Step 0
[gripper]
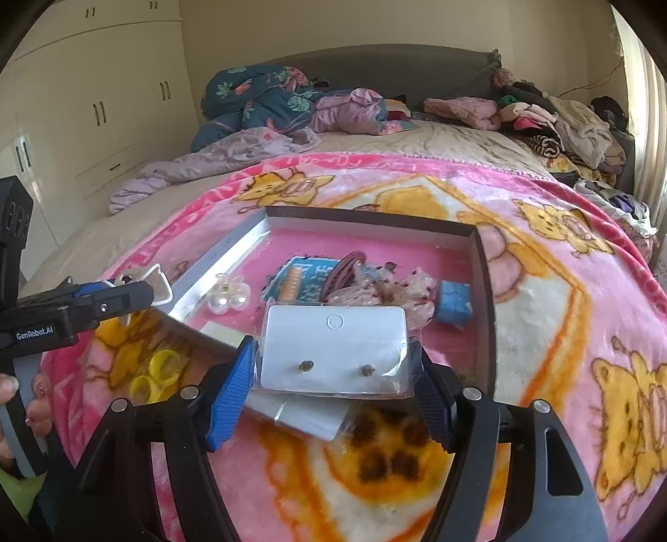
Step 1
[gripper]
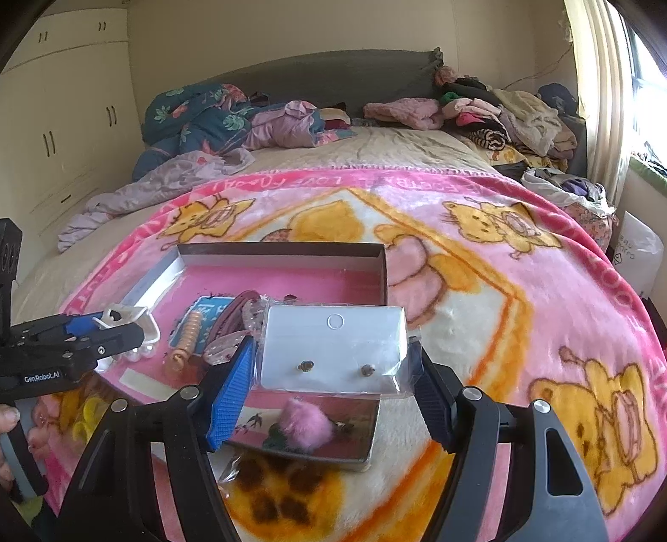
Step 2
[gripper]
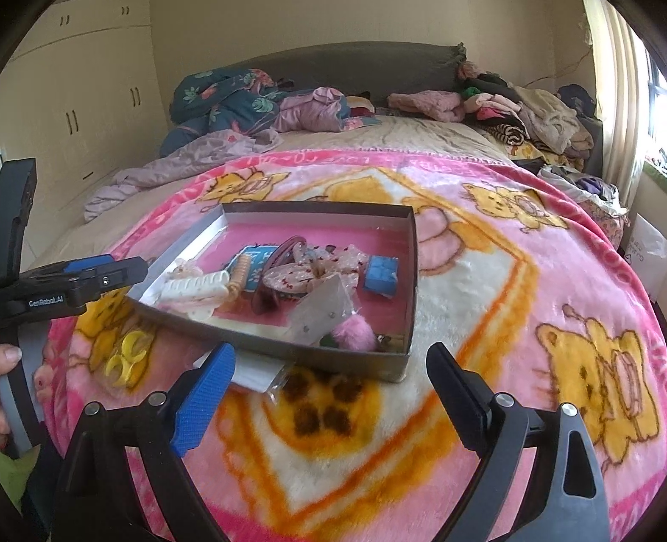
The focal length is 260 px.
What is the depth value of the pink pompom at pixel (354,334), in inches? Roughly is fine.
7 in

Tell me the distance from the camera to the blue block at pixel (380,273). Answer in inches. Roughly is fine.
10 in

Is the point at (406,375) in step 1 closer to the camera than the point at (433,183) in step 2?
Yes

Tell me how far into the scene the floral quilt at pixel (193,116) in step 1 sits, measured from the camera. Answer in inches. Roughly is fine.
40 in

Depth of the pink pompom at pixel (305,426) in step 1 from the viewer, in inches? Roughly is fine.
5 in

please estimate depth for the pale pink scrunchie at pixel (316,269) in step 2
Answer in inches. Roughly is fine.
10 in

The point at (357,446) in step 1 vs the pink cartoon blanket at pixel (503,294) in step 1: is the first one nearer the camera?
Yes

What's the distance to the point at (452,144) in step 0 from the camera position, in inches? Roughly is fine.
33 in

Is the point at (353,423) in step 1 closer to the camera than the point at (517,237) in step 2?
Yes

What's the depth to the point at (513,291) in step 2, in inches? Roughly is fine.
9 in

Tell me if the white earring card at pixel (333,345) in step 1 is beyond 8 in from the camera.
No

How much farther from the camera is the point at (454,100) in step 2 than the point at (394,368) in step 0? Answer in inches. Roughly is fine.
45 in

